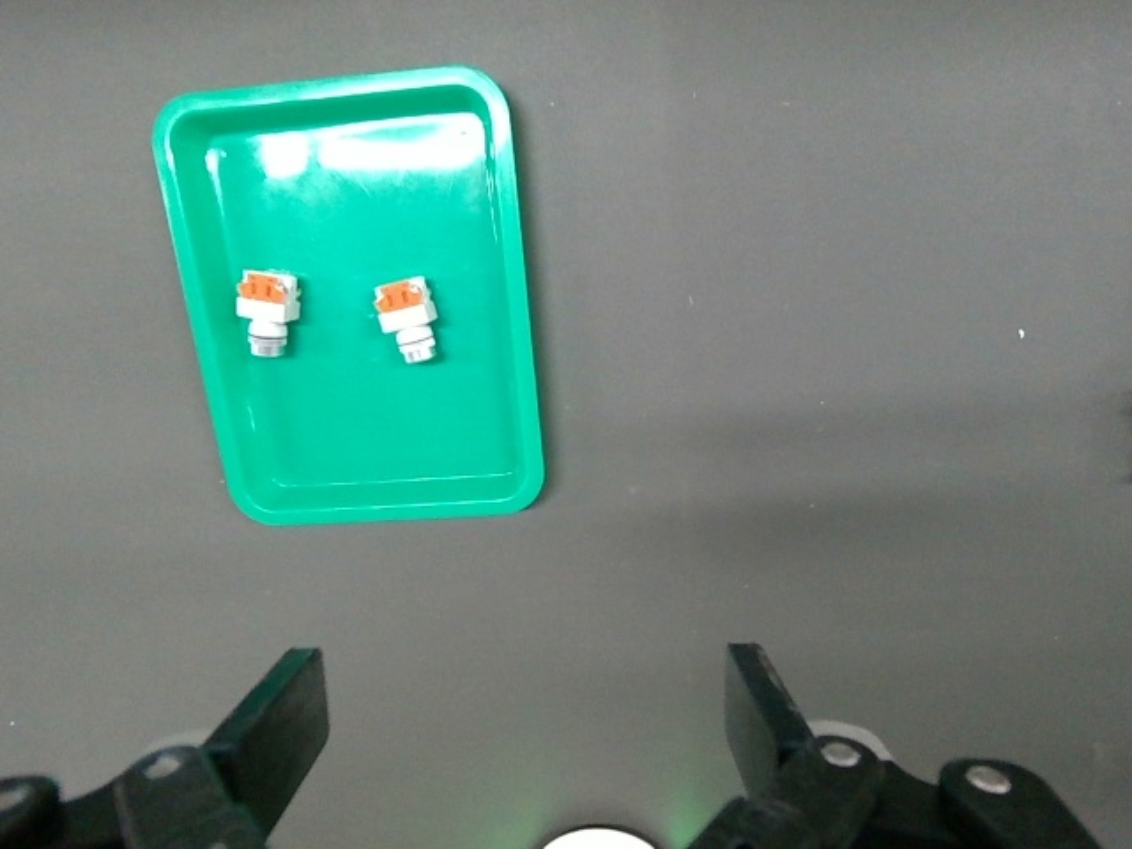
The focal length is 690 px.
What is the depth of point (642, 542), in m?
0.582
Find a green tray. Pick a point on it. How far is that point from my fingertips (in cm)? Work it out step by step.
Where the fingertips would meet: pixel (528, 691), depth ≈ 16.4 cm
Green tray: pixel (351, 184), depth ≈ 52.0 cm
Forward = object depth - fingertip depth = 52.0 - 16.4 = 35.6 cm
Right of the fingertips ≈ -15.8 cm
Down from the fingertips ≈ -25.1 cm
Total distance = √(forward² + right² + down²) = √(35.6² + (-15.8)² + (-25.1)²) = 46.3 cm
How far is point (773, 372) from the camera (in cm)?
53.6
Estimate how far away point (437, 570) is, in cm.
60.2
